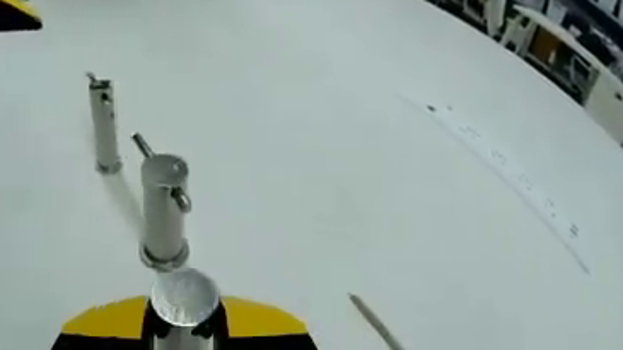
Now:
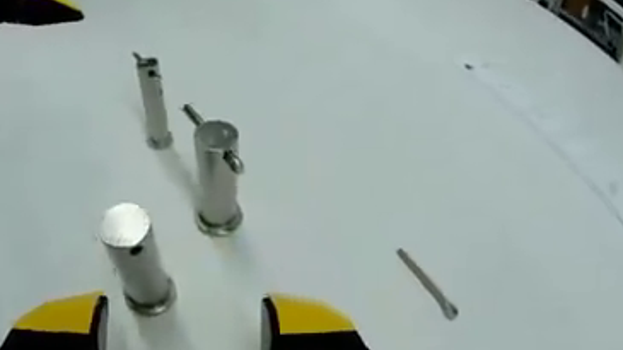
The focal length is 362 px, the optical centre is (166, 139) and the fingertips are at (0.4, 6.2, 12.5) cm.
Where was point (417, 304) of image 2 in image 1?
[370, 349]
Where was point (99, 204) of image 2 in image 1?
[43, 225]
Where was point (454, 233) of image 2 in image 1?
[410, 278]
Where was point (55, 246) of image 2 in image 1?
out of view
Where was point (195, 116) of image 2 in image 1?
[144, 147]
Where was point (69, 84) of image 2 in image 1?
[21, 97]
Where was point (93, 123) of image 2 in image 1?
[41, 141]
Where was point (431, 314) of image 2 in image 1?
out of view
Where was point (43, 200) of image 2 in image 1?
out of view
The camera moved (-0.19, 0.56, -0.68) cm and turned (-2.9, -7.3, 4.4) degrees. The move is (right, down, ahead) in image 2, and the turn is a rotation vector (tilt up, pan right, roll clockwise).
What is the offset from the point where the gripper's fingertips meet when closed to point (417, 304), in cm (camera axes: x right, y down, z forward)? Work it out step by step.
Same point in image 1: (370, 349)
Lens distortion: too large to triangulate
Estimated depth: about 13.8 cm
Right of the camera: about 12.9 cm
Down from the camera: about 8.5 cm
Offset = (right, down, depth) - fingertips = (12.9, 8.5, 13.8) - (0.4, 6.2, 12.5) = (12.5, 2.3, 1.3) cm
Between the fingers? no
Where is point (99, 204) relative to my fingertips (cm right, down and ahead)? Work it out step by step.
Same point in image 1: (43, 225)
Lens distortion: small
Corrected for the turn = (43, 225) rotated by (2.9, 7.3, -4.4) degrees = (99, 210)
Parallax in y = 210 - 204 = 6 px, too small to triangulate
Estimated depth: about 21.4 cm
Right of the camera = (x - centre x) * depth / focal length = (99 - 166) * 21.4 / 362 = -4.0 cm
Down from the camera = (y - centre y) * depth / focal length = (204 - 139) * 21.4 / 362 = 3.8 cm
Offset = (right, down, depth) - fingertips = (-4.0, 3.8, 21.4) - (0.4, 6.2, 12.5) = (-4.4, -2.4, 8.9) cm
Between the fingers? no
